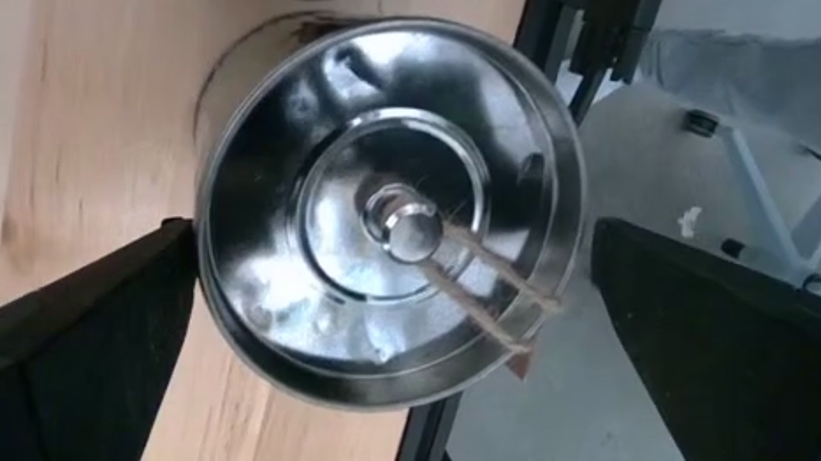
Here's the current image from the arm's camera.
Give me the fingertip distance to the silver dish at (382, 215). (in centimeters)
1 centimeter
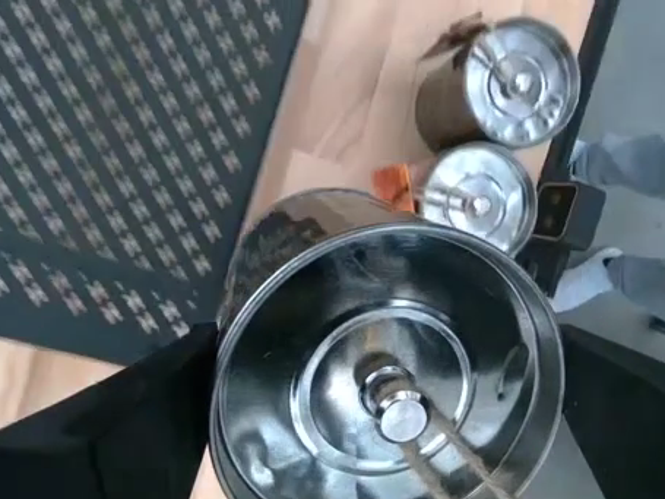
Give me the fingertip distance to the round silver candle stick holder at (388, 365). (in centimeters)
1 centimeter
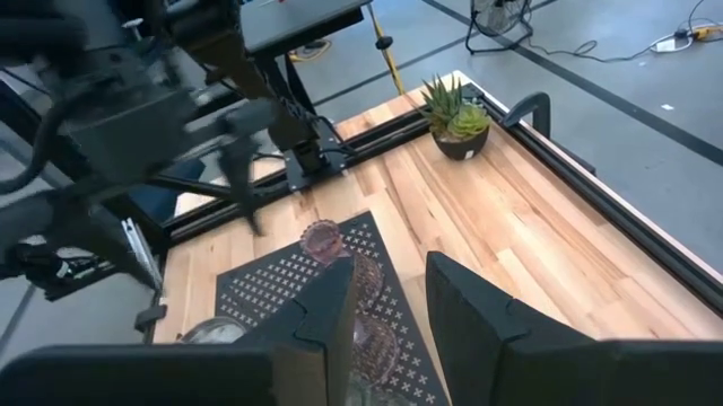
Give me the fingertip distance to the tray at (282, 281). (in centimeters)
35 centimeters
